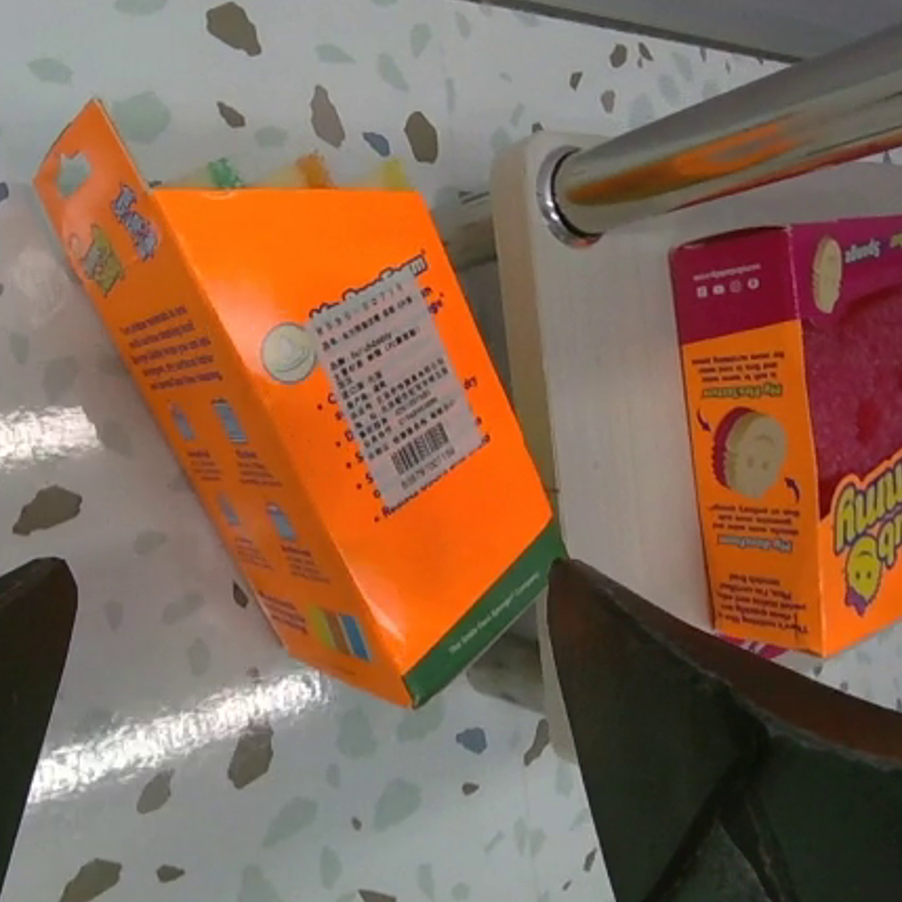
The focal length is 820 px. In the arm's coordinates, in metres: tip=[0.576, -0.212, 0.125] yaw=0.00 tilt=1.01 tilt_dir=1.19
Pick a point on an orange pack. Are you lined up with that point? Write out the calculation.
Orange pack: pixel (293, 331)
Spot straight below the gripper: (130, 540)
Offset right in the picture ≈ 0.013 m
Offset up in the picture ≈ 0.051 m
Picture right, in the arm's axes = (cos(yaw), sin(yaw)) = (cos(0.00), sin(0.00)) = (1.000, 0.000)
Picture up, in the arm's axes = (-sin(yaw), cos(yaw)) = (0.000, 1.000)
Move = offset right · picture right + offset up · picture up = 0.013 · (1.000, 0.000) + 0.051 · (0.000, 1.000) = (0.013, 0.051) m
Goal = tip + move = (0.576, -0.212) + (0.013, 0.051) = (0.589, -0.161) m
Length of the move = √(0.013² + 0.051²) = 0.053 m
Lined up (within 0.02 m)? 0.053 ≥ 0.02, so no
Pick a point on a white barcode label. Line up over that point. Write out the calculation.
White barcode label: pixel (383, 352)
Spot straight below the gripper: (130, 540)
Offset right in the picture ≈ 0.038 m
Offset up in the picture ≈ 0.048 m
Picture right, in the arm's axes = (cos(yaw), sin(yaw)) = (cos(0.00), sin(0.00)) = (1.000, 0.000)
Picture up, in the arm's axes = (-sin(yaw), cos(yaw)) = (0.000, 1.000)
Move = offset right · picture right + offset up · picture up = 0.038 · (1.000, 0.000) + 0.048 · (0.000, 1.000) = (0.038, 0.048) m
Goal = tip + move = (0.576, -0.212) + (0.038, 0.048) = (0.614, -0.164) m
Length of the move = √(0.038² + 0.048²) = 0.061 m
Lined up to begin with (within 0.02 m)? 0.061 ≥ 0.02, so no
